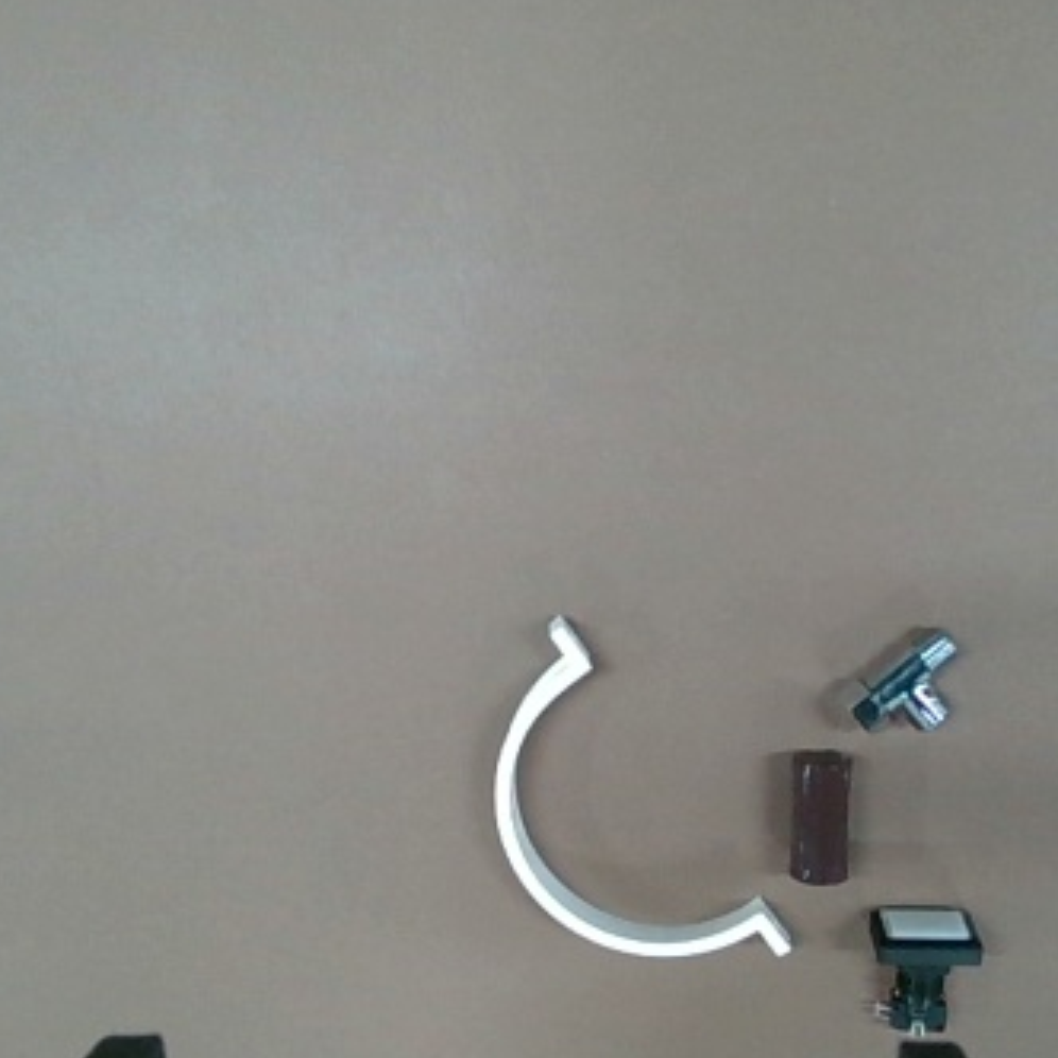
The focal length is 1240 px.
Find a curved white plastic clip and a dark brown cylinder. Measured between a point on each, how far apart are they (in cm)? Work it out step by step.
Curved white plastic clip: pixel (667, 941), depth ≈ 61.3 cm
Dark brown cylinder: pixel (823, 775), depth ≈ 59.1 cm
Difference across the image ≈ 11.2 cm
Depth difference = 61.3 - 59.1 = 2.2 cm
Distance = √(difference across the image² + depth difference²) = √(11.2² + 2.2²) = 11.4 cm
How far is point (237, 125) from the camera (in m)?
0.574
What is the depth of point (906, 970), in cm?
60.7
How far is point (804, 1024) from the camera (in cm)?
64.0
